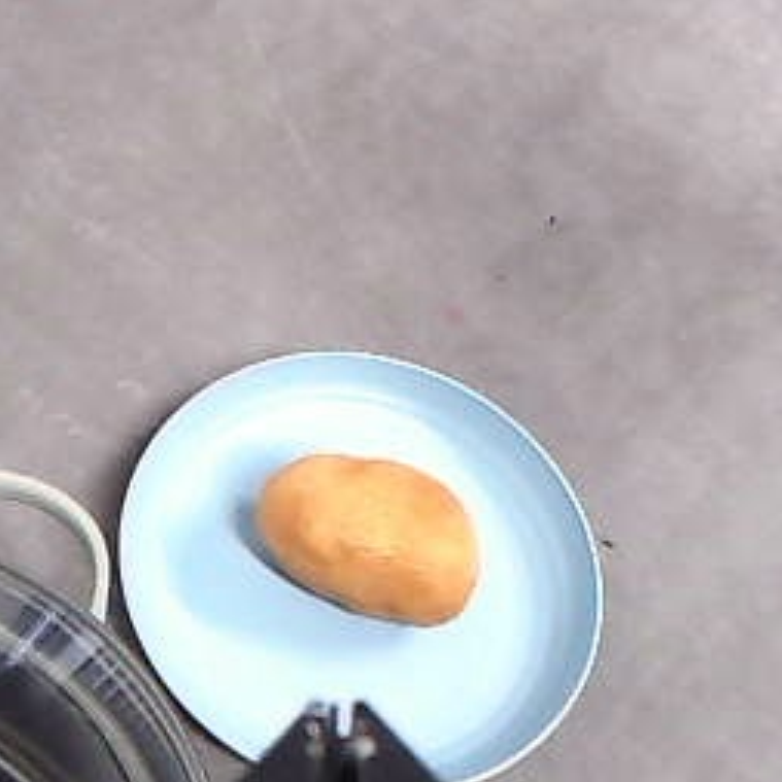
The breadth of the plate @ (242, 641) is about 20.0 cm.
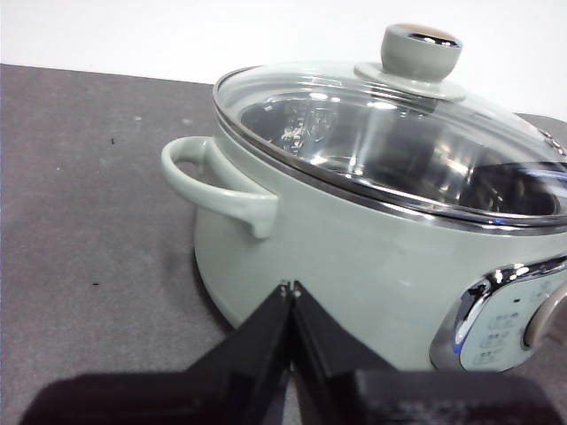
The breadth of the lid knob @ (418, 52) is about 3.2 cm.
